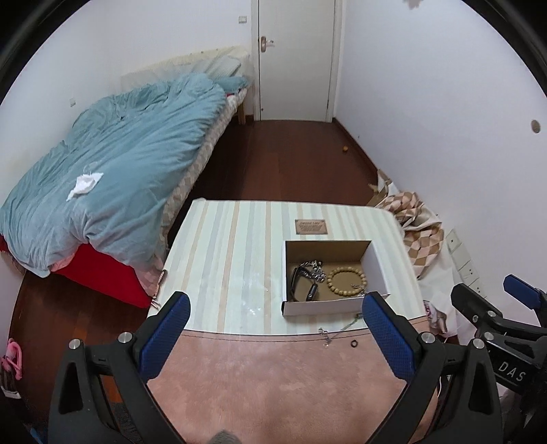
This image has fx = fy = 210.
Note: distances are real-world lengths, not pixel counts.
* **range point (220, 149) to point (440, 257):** 181.4 cm.
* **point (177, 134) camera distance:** 63.7 cm.
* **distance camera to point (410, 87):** 80.3 cm.
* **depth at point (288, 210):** 54.1 cm.
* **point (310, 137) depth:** 193.0 cm.
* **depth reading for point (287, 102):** 210.7 cm.
